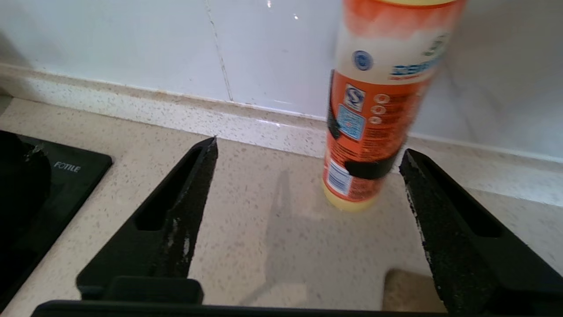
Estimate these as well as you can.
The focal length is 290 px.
Question: Work out how far the spot at pixel x=488, y=16 is from the camera's viewpoint. (Unit: cm) No need to be exact. Return JSON.
Answer: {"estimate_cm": 16}

Question: In terms of distance from the camera, does the spot at pixel x=41, y=228 exceed the bottle at x=374, y=110? Return JSON.
Answer: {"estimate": true}

Question: Could you estimate how far the spot at pixel x=161, y=80 is from the camera (cm)? No need to be exact. Return JSON.
Answer: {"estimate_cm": 29}

Question: Give me the difference in range between the spot at pixel x=295, y=189 and the spot at pixel x=272, y=254, the first being farther. (Unit: cm) No need to be exact. Return JSON.
Answer: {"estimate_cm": 4}

Question: What distance is the spot at pixel x=470, y=59 from the camera at (cm)? No need to be exact. Return JSON.
Answer: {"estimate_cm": 19}

Question: If I'm looking through this camera, how far away is the spot at pixel x=292, y=49 (cm)? No need to be exact. Return JSON.
Answer: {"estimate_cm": 22}

